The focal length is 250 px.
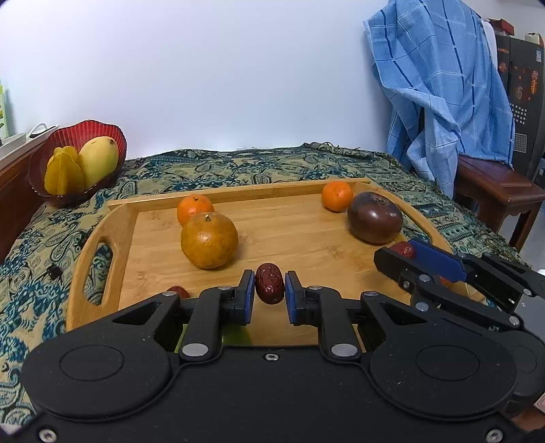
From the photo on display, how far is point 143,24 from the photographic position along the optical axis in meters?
0.42

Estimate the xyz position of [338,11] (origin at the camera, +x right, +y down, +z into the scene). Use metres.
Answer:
(0.188, -0.561, 0.516)

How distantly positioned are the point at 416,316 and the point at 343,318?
0.03 metres

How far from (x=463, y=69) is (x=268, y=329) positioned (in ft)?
2.98

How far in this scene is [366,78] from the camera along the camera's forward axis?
0.65 m

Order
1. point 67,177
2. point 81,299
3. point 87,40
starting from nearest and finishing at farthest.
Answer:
1. point 81,299
2. point 67,177
3. point 87,40

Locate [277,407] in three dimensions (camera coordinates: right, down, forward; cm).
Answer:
(0.1, 4.0, 4.1)

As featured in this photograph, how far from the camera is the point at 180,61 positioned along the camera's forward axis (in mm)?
506

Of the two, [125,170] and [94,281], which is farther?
[125,170]

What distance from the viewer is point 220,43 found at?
50.8cm

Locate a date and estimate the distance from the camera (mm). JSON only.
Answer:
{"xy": [269, 283], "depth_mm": 137}

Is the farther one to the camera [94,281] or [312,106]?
[312,106]

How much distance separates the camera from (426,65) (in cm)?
52.1

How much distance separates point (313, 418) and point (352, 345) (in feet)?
0.09

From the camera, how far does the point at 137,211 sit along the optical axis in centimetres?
29.2

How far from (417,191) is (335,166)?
17.4 centimetres

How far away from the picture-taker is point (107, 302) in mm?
171

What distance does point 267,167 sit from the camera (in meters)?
0.46
